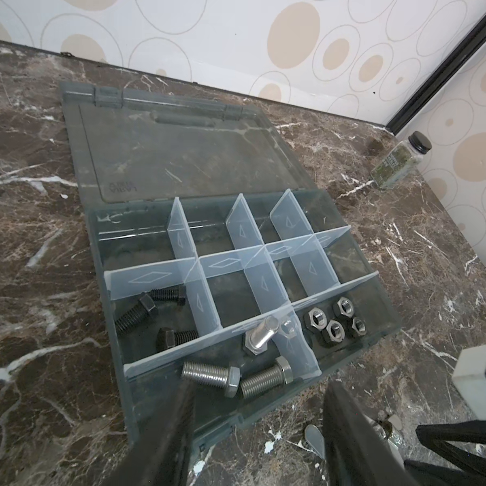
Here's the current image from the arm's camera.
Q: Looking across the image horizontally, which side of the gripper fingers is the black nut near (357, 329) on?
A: Right.
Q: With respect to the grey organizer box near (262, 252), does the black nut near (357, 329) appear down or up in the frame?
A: Down.
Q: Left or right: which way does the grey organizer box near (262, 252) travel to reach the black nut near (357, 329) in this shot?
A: Right.
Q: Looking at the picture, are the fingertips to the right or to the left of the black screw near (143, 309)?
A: Right.
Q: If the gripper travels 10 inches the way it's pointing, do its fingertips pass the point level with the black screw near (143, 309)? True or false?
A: True.
